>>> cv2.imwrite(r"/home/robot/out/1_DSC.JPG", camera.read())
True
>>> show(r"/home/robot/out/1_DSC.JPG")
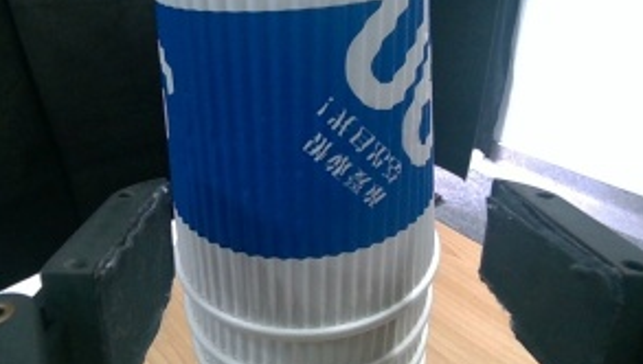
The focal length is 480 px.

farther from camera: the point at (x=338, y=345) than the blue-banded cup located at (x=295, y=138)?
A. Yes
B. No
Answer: A. Yes
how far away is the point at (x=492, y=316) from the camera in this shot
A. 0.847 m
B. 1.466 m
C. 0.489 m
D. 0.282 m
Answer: C. 0.489 m
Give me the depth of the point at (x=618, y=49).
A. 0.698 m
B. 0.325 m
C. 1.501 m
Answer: C. 1.501 m
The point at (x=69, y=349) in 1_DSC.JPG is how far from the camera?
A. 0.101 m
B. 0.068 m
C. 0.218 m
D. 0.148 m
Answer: B. 0.068 m
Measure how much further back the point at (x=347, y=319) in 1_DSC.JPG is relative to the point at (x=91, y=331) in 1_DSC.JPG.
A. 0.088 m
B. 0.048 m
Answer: B. 0.048 m
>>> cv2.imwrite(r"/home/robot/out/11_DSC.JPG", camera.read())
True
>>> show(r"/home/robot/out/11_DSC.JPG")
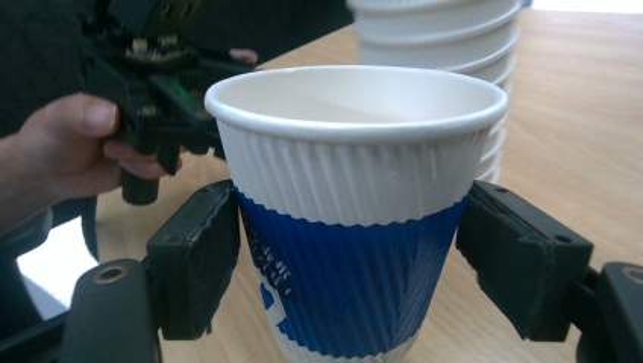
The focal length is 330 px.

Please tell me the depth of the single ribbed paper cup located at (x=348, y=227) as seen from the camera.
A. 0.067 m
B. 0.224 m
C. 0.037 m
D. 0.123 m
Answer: A. 0.067 m
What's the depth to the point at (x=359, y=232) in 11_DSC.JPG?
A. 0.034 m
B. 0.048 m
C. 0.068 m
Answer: C. 0.068 m
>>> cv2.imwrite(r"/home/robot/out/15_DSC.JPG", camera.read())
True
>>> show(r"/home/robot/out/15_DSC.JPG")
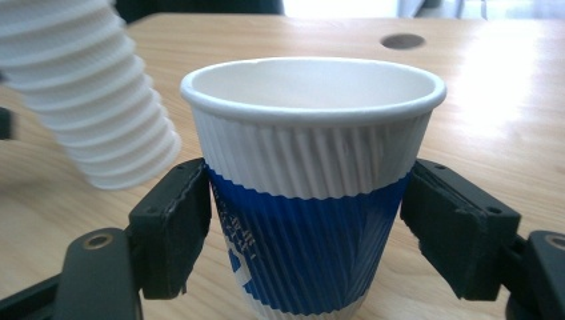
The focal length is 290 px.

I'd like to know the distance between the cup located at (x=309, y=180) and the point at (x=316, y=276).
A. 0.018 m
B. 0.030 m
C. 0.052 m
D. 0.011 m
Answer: B. 0.030 m
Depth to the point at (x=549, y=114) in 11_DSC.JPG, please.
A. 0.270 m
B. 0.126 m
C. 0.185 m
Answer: A. 0.270 m
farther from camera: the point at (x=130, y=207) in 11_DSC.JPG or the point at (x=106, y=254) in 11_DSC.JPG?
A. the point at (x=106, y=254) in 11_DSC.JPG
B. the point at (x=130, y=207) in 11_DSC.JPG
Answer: B. the point at (x=130, y=207) in 11_DSC.JPG
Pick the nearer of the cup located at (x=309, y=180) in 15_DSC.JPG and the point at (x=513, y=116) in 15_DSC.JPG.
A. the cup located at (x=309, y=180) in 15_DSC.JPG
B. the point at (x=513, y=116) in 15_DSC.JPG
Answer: A. the cup located at (x=309, y=180) in 15_DSC.JPG
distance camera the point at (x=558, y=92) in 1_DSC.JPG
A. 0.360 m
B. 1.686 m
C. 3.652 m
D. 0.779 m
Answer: B. 1.686 m
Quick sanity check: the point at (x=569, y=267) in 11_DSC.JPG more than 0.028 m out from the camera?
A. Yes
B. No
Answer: A. Yes
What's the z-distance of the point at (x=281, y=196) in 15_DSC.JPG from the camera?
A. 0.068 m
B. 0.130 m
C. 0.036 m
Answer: A. 0.068 m
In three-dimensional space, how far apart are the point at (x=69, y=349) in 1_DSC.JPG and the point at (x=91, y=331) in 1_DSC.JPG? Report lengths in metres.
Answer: 0.005 m.
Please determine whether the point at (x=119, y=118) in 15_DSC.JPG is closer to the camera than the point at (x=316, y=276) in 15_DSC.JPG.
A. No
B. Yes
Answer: A. No
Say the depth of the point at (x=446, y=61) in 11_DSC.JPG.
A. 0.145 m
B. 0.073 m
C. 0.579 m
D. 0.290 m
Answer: A. 0.145 m
